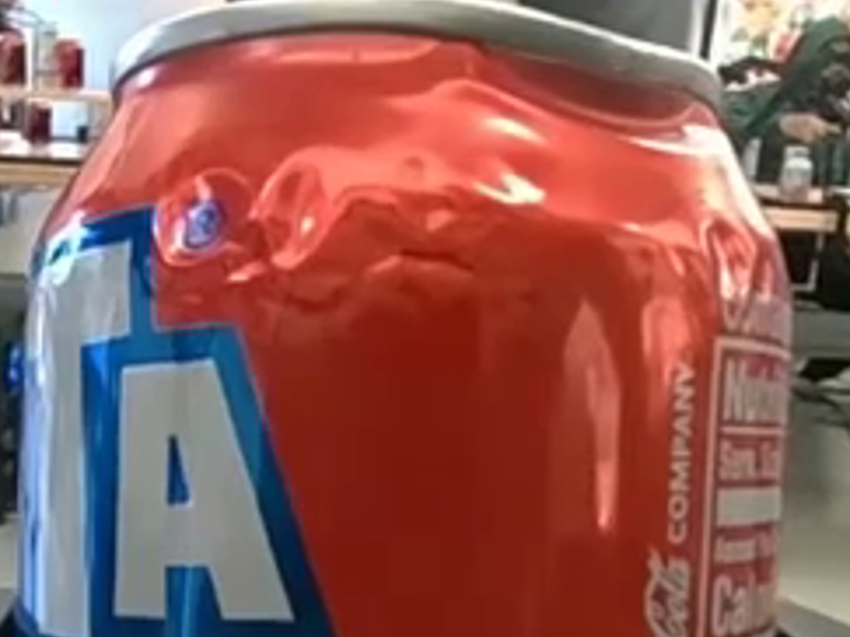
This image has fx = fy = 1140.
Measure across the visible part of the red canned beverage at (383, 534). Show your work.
True size ≈ 5.6 cm
Opposite edges: (21, 525), (776, 545)
Apparent size = √((776 - 21)² + (545 - 525)²) = 755 px
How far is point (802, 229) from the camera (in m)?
3.144
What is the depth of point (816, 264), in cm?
338.5
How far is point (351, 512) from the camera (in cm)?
7.3
